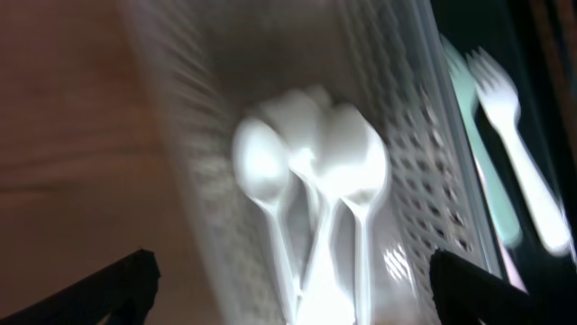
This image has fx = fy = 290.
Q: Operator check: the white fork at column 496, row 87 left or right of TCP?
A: Going by the photo, right.
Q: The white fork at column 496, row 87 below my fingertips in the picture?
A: No.
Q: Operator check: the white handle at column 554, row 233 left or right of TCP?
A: Going by the photo, right.
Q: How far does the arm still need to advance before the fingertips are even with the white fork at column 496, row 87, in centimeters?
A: Around 14.1 cm forward.
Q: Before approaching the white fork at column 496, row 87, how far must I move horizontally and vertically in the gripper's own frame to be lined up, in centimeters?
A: Shift 14.8 cm right and 2.9 cm up.
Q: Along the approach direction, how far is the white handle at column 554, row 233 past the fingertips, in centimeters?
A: 10.4 cm.
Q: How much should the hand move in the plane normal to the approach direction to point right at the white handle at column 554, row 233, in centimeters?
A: You'd move 20.1 cm right and 7.3 cm down.
